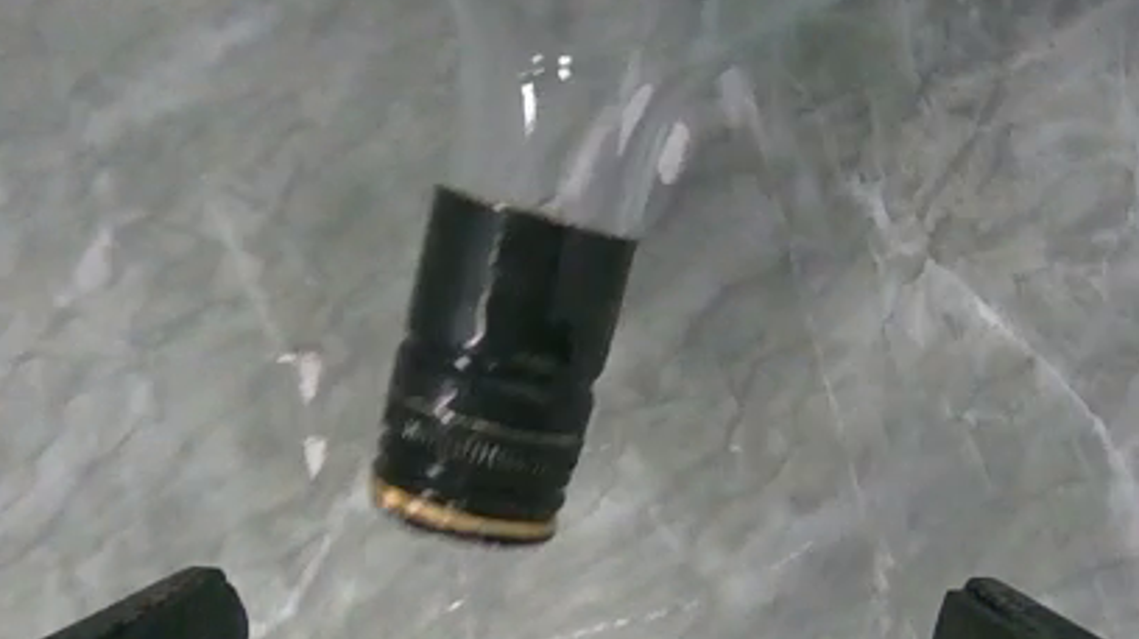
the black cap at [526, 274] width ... 27 millimeters
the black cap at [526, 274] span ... 44 millimeters
